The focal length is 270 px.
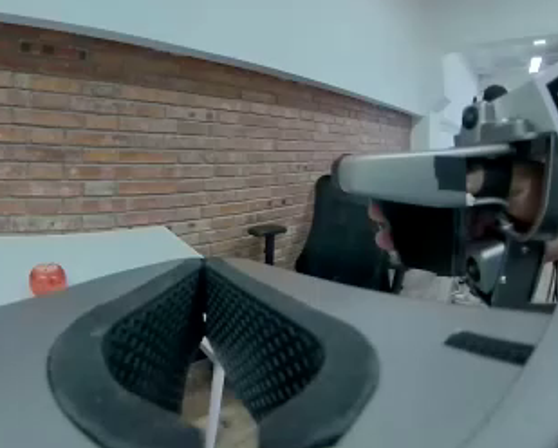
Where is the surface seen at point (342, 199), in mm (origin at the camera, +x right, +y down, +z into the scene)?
(346, -125, 1537)

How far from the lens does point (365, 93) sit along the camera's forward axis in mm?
1675

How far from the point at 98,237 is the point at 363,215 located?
1219 millimetres

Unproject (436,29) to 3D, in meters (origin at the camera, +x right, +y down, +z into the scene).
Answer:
(2.114, -2.177, 2.739)

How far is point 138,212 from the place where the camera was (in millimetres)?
908

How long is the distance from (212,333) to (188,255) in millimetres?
726

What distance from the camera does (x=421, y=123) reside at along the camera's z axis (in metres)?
2.810

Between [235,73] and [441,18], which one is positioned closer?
[235,73]

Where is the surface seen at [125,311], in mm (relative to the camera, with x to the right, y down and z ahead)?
(-43, 28, 74)

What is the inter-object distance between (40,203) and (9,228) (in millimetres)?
130

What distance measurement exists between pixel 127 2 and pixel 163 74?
11.95 inches

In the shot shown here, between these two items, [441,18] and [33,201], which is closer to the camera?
[33,201]

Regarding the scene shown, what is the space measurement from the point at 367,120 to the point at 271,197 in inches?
46.16

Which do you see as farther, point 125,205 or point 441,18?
point 441,18

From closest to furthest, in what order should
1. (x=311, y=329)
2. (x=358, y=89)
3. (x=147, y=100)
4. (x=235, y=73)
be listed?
(x=311, y=329), (x=147, y=100), (x=235, y=73), (x=358, y=89)

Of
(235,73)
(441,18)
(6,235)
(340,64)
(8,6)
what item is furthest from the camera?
(441,18)

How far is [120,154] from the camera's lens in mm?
797

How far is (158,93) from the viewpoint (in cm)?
82.6

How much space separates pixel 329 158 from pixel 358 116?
486 mm

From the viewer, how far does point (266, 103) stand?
122.9 centimetres

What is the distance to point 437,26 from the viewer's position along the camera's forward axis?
2.632 meters

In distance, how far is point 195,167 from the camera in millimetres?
1036

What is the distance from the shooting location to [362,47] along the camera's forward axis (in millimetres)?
1567
